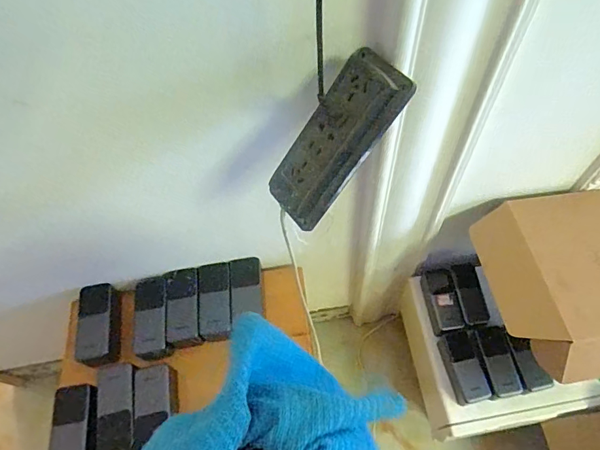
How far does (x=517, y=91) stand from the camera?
62.2 centimetres

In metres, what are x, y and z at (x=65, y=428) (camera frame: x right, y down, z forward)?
(-0.350, 0.306, 0.687)

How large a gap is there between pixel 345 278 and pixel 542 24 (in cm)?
62.0

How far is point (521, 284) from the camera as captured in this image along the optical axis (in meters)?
0.674

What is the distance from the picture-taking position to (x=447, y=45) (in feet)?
1.381

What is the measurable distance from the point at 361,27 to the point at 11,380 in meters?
1.280

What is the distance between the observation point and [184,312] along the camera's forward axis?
77.5 cm

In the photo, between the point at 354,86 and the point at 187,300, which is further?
the point at 187,300

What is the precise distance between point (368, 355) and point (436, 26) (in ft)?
3.104

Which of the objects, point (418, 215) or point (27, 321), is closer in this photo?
point (418, 215)

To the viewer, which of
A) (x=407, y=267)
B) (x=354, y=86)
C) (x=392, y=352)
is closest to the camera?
(x=354, y=86)

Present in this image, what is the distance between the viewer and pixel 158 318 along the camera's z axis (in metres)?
0.770

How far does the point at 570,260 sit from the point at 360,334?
633mm

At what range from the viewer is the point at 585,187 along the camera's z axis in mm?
752

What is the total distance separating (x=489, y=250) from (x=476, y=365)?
9.80 inches

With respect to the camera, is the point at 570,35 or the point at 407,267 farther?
the point at 407,267

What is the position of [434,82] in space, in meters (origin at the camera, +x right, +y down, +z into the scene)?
(0.146, -0.154, 0.460)

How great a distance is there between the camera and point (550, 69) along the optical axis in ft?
1.936

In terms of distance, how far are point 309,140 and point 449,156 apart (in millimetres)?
248

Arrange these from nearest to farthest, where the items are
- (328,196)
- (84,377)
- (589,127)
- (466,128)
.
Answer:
(328,196) < (466,128) < (589,127) < (84,377)

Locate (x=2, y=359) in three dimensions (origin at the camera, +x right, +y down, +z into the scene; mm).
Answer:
(-757, 345, 1183)

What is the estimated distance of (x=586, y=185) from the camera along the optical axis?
74.9 centimetres

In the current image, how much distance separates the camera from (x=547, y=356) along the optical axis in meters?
0.641
